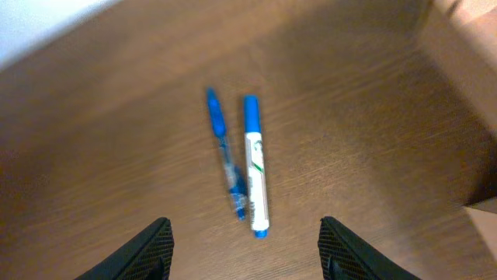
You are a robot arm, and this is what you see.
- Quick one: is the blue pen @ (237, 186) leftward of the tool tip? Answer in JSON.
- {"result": true}
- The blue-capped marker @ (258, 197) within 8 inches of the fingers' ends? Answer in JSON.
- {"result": true}
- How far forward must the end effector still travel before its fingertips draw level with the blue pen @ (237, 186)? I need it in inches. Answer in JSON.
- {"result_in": 5.4}
